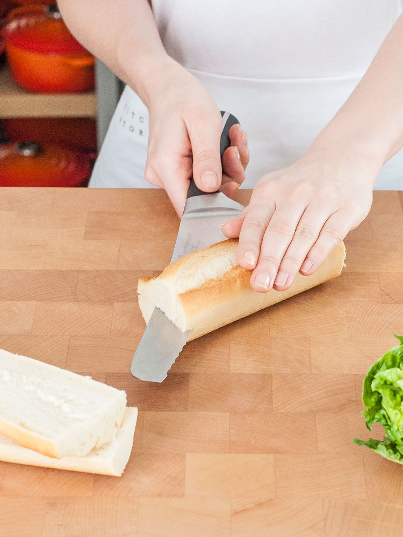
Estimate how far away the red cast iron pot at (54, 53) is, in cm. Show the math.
Endpoints: (7, 57), (94, 57)
Real size ≈ 29.2 cm
Size in pixels = 94 - 7 = 87 px
Focal length ≈ 680 px
Depth = focal length × real size / size in pixels = 680 × 29.2 / 87 = 228.2 cm
